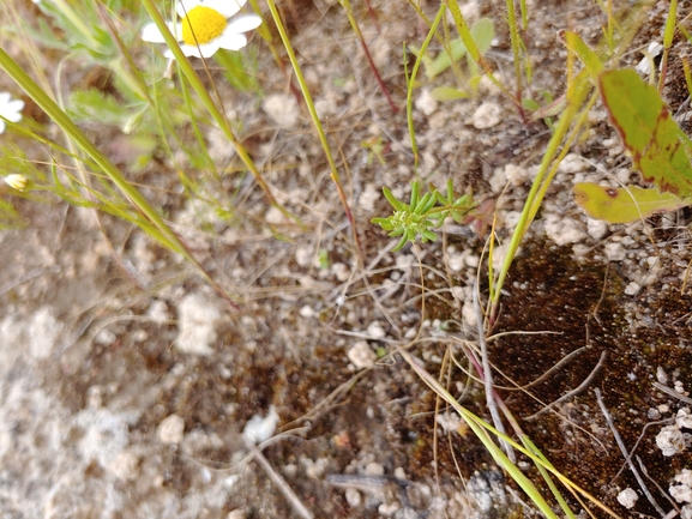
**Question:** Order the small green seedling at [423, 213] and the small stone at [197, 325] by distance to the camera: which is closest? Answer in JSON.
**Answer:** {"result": "small green seedling"}

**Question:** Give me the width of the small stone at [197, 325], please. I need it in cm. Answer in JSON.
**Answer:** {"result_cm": 0.8}

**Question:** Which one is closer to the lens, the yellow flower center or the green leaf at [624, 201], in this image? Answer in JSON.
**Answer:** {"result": "green leaf"}

